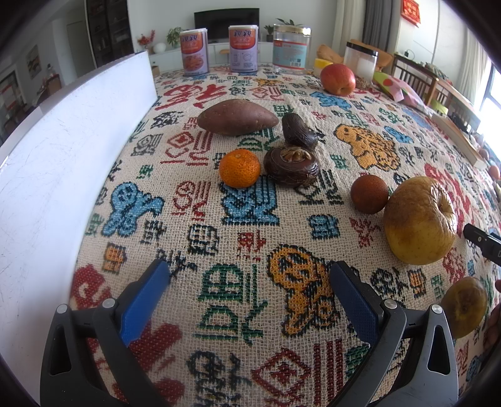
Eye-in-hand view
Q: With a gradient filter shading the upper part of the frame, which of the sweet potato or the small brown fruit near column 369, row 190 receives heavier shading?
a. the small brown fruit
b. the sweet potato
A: b.
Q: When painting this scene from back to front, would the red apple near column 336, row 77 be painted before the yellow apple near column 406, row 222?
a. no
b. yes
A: b.
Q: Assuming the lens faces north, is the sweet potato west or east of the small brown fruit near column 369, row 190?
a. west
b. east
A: a.
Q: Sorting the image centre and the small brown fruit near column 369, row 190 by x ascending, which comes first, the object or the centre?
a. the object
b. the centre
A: b.
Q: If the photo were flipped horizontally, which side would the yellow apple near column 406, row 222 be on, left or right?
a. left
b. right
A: a.
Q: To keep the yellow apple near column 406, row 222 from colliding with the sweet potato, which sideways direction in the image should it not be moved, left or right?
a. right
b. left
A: b.
